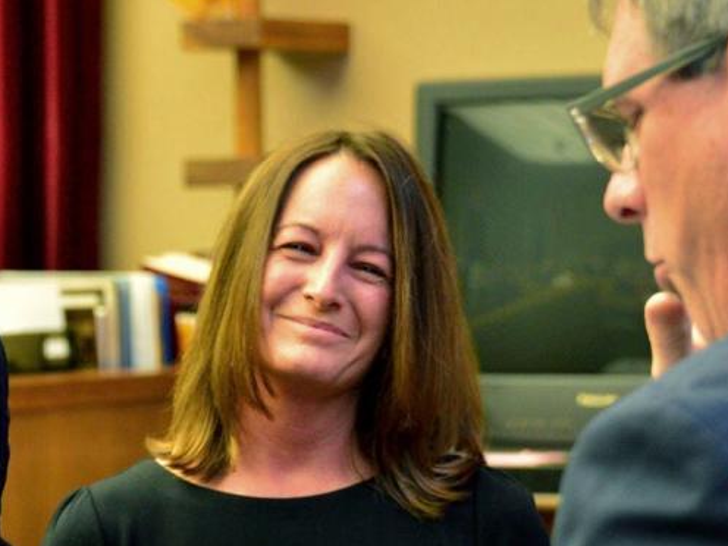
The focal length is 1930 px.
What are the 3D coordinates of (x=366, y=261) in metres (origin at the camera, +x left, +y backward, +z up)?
(0.00, -2.30, 0.01)

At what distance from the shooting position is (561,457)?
13.1 feet

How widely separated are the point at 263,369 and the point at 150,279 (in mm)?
2237

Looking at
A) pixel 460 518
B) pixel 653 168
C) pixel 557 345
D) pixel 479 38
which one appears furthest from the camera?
pixel 479 38

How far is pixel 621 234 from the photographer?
4032 millimetres

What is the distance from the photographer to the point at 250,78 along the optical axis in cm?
485

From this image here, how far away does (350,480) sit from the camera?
225cm

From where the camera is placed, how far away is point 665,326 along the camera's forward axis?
5.50 ft

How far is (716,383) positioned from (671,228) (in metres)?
0.18

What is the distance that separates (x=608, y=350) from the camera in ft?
13.4

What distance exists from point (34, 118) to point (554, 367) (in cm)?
210

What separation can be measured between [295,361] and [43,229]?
3429 millimetres

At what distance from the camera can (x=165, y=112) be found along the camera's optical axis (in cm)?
549

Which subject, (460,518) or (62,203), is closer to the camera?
(460,518)

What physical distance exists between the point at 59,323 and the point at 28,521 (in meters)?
0.49

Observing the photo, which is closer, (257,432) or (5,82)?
(257,432)

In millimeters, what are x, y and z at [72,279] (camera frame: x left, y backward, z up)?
(673, -4437, -15)

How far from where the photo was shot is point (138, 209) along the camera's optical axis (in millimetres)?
5565

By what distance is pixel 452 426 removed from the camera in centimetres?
228

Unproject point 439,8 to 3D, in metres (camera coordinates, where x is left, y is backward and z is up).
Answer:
(-0.19, -4.96, 0.67)

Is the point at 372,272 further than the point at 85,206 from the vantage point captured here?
No

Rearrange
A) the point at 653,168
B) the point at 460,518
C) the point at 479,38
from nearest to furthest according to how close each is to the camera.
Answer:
the point at 653,168, the point at 460,518, the point at 479,38

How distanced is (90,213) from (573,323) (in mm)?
1949
